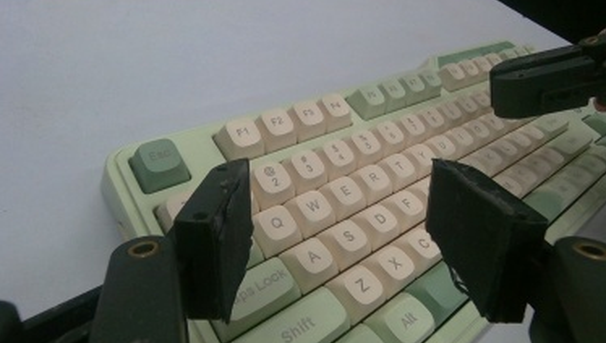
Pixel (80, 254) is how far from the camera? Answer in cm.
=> 14.6 cm
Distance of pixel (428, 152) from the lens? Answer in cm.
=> 19.1 cm
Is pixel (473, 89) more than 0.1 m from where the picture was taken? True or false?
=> True
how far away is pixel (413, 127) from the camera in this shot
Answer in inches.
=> 7.8 in
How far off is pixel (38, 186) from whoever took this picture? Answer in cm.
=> 16.2 cm
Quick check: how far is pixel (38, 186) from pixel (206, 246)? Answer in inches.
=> 5.5 in
